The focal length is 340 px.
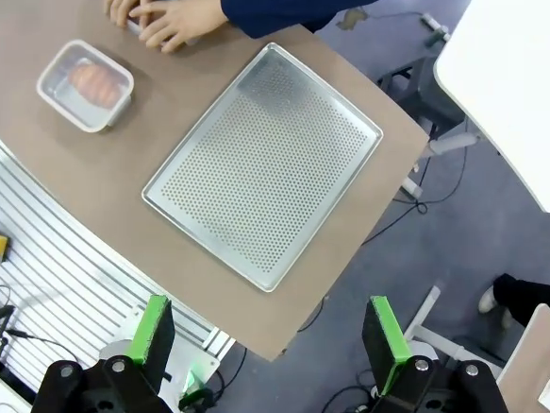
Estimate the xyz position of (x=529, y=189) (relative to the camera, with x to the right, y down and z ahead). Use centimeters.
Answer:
(73.2, -4.9, 78.8)

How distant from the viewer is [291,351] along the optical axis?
5.094 ft

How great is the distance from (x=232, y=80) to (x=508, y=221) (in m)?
1.989

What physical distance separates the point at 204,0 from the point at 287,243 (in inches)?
18.61

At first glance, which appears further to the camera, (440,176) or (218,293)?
(440,176)

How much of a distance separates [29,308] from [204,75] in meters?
0.701

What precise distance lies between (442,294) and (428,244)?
311 mm

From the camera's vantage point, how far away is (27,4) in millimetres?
556

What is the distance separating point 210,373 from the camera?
73.1 centimetres

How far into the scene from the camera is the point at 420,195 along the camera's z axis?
65.95 inches

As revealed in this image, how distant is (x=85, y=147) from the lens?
58.7 centimetres

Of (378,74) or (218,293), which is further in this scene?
(378,74)

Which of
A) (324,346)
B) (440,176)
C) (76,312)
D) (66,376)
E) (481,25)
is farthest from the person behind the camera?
(440,176)

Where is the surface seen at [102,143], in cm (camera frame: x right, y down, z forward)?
(-33.2, -12.2, 59.3)

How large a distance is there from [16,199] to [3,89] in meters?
0.276

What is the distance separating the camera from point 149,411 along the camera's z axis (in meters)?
0.073

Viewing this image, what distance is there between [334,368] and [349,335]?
0.186 meters

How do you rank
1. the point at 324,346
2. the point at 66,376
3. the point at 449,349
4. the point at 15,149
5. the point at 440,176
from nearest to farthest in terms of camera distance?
the point at 66,376, the point at 15,149, the point at 449,349, the point at 324,346, the point at 440,176

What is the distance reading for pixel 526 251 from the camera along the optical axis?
6.080ft

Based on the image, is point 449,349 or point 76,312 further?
point 449,349

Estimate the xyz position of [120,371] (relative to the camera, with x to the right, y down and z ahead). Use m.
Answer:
(-0.046, 0.049, 0.086)

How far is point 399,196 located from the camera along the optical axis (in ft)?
5.515

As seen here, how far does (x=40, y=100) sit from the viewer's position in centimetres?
56.8
